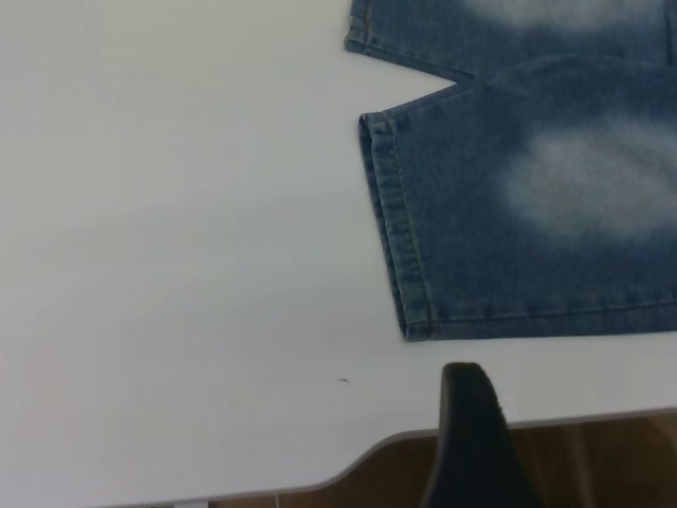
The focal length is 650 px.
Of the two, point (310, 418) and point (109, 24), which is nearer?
point (310, 418)

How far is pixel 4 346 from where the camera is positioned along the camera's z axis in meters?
0.435

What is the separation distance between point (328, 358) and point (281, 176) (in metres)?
0.154

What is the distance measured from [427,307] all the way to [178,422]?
17.6 centimetres

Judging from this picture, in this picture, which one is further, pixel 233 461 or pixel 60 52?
pixel 60 52

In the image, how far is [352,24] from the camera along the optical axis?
0.538 meters

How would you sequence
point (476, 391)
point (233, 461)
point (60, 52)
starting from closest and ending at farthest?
1. point (476, 391)
2. point (233, 461)
3. point (60, 52)

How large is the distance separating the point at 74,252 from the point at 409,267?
0.792 feet

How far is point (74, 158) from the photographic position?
1.688 feet

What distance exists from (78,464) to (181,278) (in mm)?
135

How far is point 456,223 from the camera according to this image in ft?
1.517

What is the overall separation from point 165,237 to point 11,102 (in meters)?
0.194

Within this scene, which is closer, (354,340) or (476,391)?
(476,391)

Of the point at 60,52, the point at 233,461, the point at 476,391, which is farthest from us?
the point at 60,52

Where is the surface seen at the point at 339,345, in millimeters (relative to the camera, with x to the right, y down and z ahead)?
(-5, 56, 429)

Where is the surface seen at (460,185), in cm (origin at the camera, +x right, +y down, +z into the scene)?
(8.4, -5.6, 47.6)

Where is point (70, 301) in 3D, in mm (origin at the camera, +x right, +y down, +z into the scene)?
(-190, 27, 451)

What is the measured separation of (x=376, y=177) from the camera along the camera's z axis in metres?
0.487

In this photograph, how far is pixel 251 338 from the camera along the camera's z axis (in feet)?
1.421

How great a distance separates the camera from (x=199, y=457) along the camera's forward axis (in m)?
0.393

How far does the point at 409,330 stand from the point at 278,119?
0.209 metres

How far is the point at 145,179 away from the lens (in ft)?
1.647

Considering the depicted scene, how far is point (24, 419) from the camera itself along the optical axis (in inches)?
16.07
